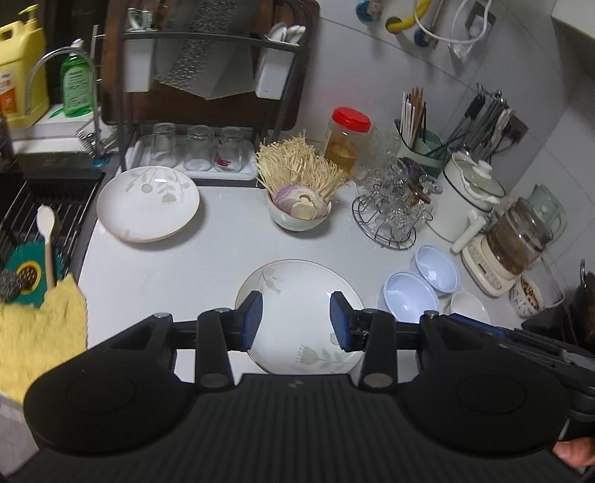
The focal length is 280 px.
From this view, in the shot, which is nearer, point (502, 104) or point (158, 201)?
point (158, 201)

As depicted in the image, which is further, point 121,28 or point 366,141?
point 366,141

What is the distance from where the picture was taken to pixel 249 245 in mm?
468

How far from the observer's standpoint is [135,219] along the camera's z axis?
0.422m

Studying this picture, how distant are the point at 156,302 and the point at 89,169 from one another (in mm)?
359

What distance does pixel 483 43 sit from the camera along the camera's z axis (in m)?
0.497

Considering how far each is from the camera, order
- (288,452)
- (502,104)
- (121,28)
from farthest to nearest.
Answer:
(502,104), (121,28), (288,452)

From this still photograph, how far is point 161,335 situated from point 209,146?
0.521 metres

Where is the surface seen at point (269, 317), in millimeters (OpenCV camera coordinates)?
(-39, 117, 376)

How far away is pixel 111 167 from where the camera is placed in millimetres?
486

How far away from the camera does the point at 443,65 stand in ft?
1.831

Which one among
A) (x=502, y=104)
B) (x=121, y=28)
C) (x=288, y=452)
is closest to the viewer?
(x=288, y=452)

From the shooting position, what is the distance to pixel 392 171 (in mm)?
554

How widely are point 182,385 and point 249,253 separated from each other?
1.321 feet

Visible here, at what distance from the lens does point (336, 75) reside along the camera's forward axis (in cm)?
55.9

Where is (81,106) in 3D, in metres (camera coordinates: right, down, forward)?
(-0.541, -0.319, 0.490)

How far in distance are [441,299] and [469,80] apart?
0.610 m

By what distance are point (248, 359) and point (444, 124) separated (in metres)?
0.796

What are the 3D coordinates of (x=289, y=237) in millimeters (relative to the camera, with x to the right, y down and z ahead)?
(-13, 7, 505)

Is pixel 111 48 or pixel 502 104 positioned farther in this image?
pixel 502 104

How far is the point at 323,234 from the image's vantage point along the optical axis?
53.6 centimetres

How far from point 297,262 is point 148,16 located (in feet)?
1.437

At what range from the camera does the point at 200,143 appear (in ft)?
1.719
